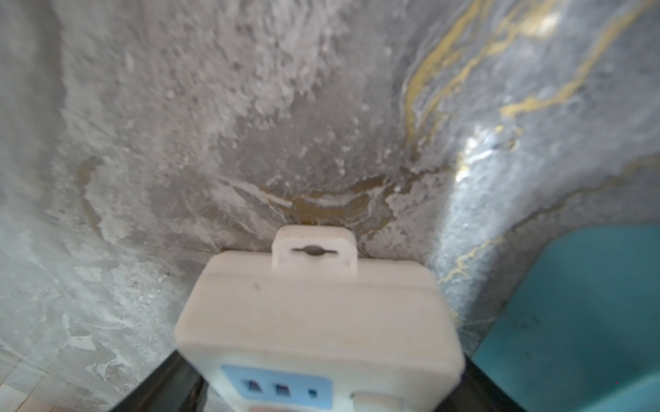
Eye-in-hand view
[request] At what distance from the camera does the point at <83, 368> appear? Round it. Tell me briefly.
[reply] I'd estimate 8 inches.
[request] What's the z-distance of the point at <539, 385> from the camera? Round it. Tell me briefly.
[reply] I'd estimate 3 inches.
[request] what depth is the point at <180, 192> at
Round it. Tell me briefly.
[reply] 3 inches.
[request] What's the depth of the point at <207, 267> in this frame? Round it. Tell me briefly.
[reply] Somewhere near 3 inches.
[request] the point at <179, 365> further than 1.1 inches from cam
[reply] yes
